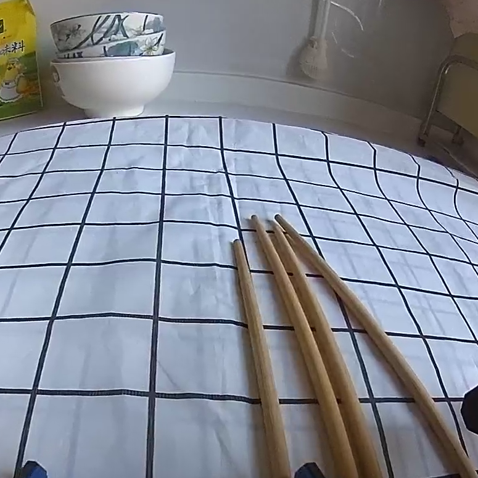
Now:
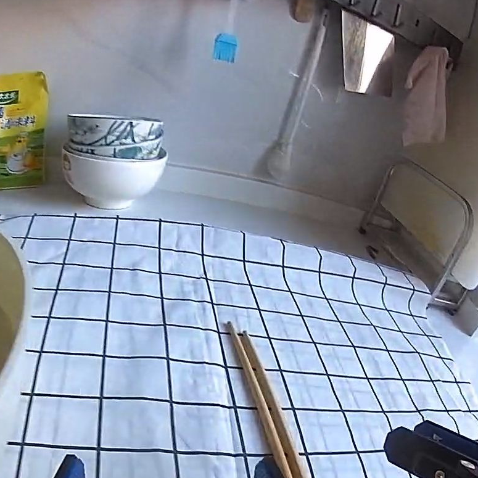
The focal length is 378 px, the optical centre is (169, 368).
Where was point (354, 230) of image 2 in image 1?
[412, 141]
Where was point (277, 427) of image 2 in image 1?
[325, 356]
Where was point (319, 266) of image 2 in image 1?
[373, 162]
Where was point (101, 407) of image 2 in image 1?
[50, 330]
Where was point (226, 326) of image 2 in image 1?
[249, 222]
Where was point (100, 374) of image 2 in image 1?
[58, 287]
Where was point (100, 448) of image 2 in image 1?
[37, 391]
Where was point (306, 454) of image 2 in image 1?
[372, 401]
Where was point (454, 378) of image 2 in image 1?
out of view
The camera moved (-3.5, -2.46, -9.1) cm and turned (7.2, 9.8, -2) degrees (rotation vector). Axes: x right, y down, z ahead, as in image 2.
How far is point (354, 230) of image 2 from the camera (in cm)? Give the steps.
Match in image 1: (412, 141)
Lens distortion: too large to triangulate
Depth ≈ 58.2 cm
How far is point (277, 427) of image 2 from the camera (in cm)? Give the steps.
Match in image 1: (325, 356)
Lens distortion: too large to triangulate
Depth ≈ 25.5 cm
